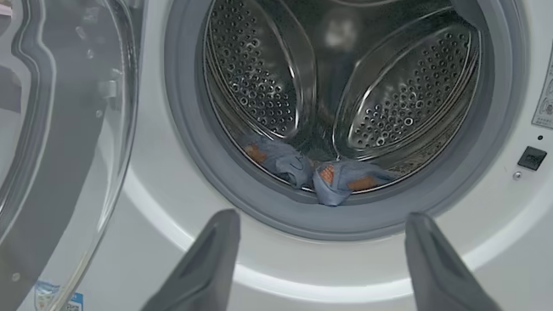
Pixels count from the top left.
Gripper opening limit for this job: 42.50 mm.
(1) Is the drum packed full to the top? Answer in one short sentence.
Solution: No, the drum is mostly empty.
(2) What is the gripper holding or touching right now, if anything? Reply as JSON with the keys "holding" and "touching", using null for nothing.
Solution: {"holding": null, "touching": null}
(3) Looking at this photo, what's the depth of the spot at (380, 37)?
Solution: Around 690 mm
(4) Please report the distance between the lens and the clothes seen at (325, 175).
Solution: Around 507 mm
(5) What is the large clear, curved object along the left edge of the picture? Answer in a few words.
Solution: An open washing machine door
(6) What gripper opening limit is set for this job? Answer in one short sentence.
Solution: The gripper opening limit is 42.50 mm.
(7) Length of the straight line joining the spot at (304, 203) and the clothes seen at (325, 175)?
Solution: Around 43 mm
